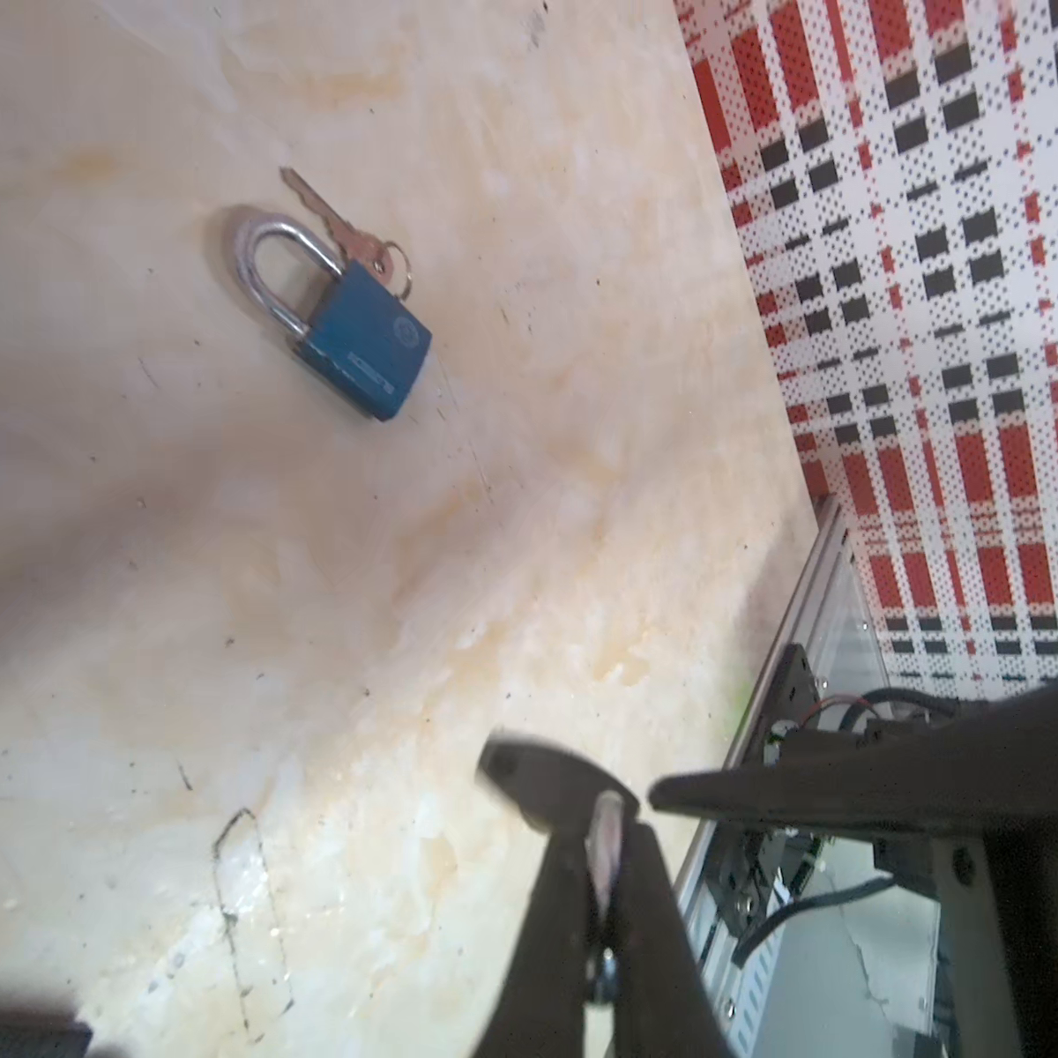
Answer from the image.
**What's the blue padlock's width (mm)? Digits only.**
34

